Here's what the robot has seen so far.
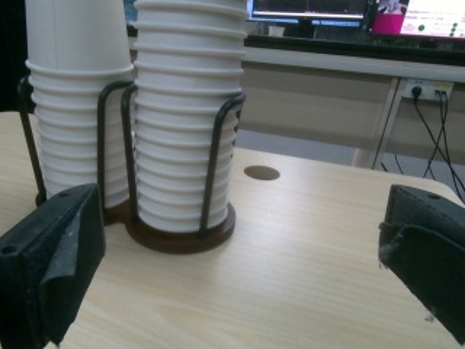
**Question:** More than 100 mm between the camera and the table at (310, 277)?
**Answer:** yes

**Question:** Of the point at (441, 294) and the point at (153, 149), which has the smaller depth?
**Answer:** It looks like the point at (441, 294) is nearer.

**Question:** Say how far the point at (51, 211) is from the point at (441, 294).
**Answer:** Close to 91 mm.

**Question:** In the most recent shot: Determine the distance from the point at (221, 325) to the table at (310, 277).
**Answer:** About 88 mm, straight-line.

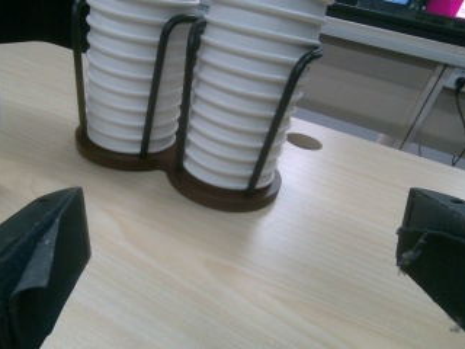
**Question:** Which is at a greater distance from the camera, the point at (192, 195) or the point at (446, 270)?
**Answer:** The point at (192, 195) is deeper.

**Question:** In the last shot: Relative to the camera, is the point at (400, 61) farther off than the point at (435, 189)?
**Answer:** yes

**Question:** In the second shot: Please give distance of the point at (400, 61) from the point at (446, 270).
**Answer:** Estimated: 1591 mm.

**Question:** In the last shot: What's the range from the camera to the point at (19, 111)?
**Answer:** Around 333 mm.

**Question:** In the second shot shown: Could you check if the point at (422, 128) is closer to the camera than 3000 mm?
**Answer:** yes

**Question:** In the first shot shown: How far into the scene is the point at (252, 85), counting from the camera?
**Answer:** That's 1617 mm.

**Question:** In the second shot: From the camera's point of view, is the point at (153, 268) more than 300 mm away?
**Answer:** no

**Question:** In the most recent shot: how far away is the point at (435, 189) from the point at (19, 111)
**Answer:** Roughly 476 mm in a straight line.

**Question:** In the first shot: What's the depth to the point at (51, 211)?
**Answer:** That's 70 mm.

